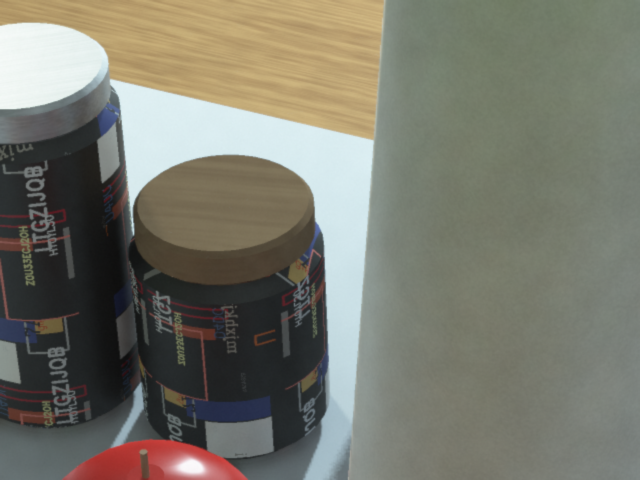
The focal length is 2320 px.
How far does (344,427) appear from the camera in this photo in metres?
0.89

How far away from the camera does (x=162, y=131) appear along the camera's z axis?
106.5 cm

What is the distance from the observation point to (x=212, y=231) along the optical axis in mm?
827

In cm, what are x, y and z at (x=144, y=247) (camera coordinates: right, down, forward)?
(-6.3, 0.3, 83.3)

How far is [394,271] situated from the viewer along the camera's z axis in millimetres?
495

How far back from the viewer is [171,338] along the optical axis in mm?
841

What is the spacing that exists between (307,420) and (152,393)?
0.06 meters

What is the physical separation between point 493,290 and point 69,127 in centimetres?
36.5

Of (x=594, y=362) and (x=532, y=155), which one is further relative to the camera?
(x=594, y=362)

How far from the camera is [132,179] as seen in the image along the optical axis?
1.03 meters

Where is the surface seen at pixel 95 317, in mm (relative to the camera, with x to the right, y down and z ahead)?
(-84, 29, 864)

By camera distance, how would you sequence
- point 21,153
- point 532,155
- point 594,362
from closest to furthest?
point 532,155, point 594,362, point 21,153

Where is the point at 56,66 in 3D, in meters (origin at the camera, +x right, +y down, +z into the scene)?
(-0.094, -0.062, 0.831)

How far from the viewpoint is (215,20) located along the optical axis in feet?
8.80

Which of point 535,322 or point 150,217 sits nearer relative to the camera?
point 535,322

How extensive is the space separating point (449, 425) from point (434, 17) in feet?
0.32

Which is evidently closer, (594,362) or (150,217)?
(594,362)

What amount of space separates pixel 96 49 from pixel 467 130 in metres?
0.40

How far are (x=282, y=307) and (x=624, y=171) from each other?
0.38 m

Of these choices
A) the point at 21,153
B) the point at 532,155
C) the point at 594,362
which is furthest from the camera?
the point at 21,153

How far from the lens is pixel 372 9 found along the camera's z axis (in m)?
2.69

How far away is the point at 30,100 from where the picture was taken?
31.99 inches

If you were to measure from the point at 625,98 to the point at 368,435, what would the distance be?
115mm
